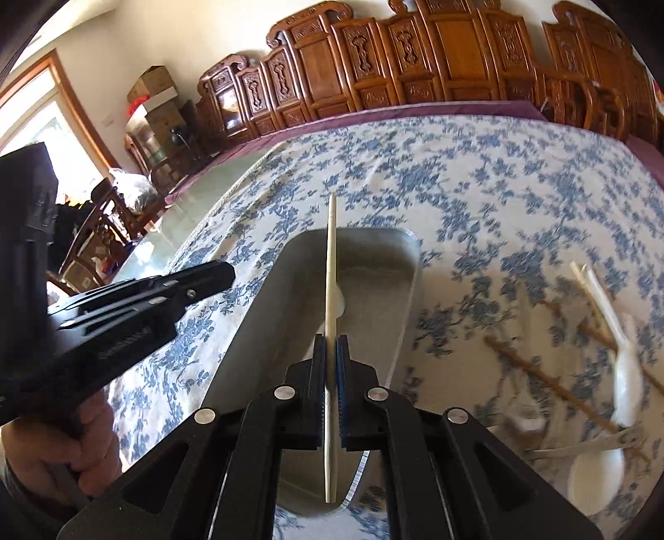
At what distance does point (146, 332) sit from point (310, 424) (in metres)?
0.066

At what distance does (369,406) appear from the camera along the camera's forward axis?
0.243 feet

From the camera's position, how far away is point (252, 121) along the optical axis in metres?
1.351

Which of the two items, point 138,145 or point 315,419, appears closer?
point 315,419

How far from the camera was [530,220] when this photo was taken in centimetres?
21.4

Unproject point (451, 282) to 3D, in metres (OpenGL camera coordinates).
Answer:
(0.107, -0.002, -0.209)

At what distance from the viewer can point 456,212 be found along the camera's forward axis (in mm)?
260

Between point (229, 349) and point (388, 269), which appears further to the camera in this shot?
point (388, 269)

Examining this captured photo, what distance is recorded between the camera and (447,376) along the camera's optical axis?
0.163 metres

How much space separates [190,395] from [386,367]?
0.673 feet

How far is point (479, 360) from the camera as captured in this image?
0.160 m

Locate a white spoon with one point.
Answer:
(622, 373)

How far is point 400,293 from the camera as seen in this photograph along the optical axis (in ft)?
0.713

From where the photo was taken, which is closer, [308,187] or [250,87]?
[308,187]

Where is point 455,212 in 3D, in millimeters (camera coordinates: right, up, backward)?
(143, 77, -260)

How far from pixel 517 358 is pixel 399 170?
30.7cm

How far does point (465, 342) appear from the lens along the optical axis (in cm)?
17.3

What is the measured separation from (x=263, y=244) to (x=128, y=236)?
1.413 m

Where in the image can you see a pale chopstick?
(330, 270)
